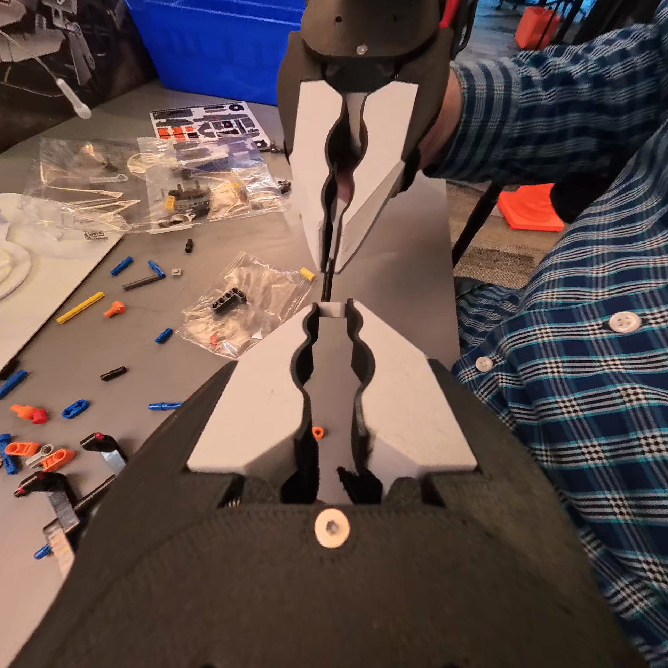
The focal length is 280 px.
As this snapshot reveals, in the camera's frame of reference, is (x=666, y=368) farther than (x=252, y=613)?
Yes

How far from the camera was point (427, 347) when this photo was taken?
25.5 centimetres

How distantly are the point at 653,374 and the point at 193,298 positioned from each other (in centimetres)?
30.5

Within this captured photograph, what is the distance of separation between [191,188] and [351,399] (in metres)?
0.312

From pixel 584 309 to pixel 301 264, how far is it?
0.229m

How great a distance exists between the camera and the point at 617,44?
218 mm

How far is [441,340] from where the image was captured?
25.9cm

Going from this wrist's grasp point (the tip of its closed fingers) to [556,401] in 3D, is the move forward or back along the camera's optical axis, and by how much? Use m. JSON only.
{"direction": "back", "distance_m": 0.020}

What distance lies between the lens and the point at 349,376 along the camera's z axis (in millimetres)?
234

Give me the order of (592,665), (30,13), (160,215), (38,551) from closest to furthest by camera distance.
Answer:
(592,665)
(38,551)
(160,215)
(30,13)

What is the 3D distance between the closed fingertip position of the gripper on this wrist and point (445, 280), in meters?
0.194

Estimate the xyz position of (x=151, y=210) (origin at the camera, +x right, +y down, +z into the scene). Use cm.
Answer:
(-20.4, -13.8, 31.4)

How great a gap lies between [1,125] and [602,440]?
0.647 metres

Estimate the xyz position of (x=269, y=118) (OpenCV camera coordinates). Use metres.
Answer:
(-0.104, -0.349, 0.454)

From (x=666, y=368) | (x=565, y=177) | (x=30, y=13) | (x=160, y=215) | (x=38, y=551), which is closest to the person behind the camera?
(x=666, y=368)

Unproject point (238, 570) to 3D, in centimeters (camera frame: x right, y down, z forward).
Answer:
(-1.5, 3.7, 4.4)

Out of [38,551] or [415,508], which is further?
[38,551]

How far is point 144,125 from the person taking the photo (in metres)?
0.413

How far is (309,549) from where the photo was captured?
4.7 cm

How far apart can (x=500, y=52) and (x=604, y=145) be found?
451.6cm

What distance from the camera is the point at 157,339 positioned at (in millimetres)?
231

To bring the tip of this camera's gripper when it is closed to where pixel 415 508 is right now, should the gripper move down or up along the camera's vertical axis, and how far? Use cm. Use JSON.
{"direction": "down", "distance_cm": 4.8}

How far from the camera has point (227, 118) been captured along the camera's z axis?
44.2 cm

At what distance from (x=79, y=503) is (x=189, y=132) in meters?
0.474

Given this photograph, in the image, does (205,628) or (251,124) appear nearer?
(205,628)

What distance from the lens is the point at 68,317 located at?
23.8cm

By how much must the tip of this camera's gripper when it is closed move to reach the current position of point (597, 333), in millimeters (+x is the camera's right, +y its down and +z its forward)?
(128, 15, -16)
